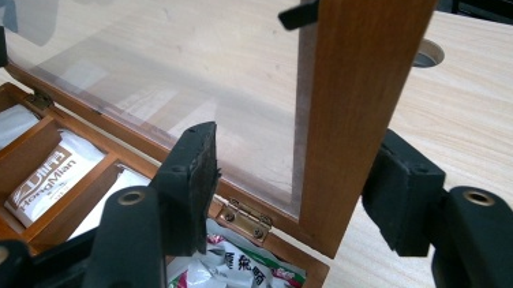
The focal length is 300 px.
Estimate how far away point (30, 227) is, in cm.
14.5
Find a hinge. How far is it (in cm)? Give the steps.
Position in the image: (240, 217)
Opposite edges: (223, 207), (268, 233)
Size in pixels = √((268 - 223)² + (233 - 207)²) = 52 px
Physical size ≈ 2.5 cm
Depth = focal length · physical size / size in pixels = 300 · 2.5 / 52 = 14.4 cm
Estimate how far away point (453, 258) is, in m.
0.065
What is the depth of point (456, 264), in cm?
6.4
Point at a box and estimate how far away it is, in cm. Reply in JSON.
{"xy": [262, 77], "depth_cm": 7.3}
